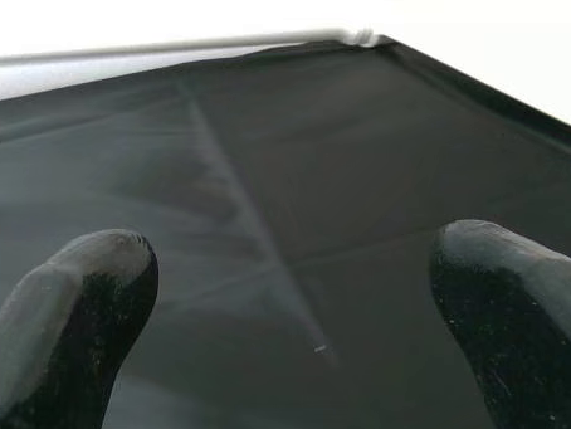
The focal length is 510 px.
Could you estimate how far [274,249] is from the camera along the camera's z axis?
0.286 m

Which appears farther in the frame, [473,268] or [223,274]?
[223,274]

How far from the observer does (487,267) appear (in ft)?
0.267

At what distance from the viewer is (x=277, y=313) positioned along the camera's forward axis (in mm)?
244

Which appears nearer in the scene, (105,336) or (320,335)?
(105,336)

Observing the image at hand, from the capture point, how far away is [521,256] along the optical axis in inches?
3.06

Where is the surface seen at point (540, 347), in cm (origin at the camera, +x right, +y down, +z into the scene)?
(3.4, 1.8, 7.0)

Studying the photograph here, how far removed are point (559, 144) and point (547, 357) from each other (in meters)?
0.337

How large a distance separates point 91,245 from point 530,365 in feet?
0.222

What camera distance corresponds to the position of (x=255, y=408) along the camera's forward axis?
0.201m

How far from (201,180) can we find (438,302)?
0.282 metres

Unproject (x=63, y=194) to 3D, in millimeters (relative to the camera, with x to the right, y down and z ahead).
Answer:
(-163, -15, 365)

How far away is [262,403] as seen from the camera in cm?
20.2

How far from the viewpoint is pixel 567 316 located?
0.067 m

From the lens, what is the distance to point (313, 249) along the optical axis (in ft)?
0.935

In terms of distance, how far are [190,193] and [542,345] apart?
11.77 inches

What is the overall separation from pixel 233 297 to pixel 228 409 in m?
0.066

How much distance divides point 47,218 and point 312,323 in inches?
8.18

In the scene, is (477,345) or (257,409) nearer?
(477,345)

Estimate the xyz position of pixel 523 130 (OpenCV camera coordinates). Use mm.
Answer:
(173, -62, 384)

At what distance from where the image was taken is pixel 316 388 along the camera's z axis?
0.208 metres
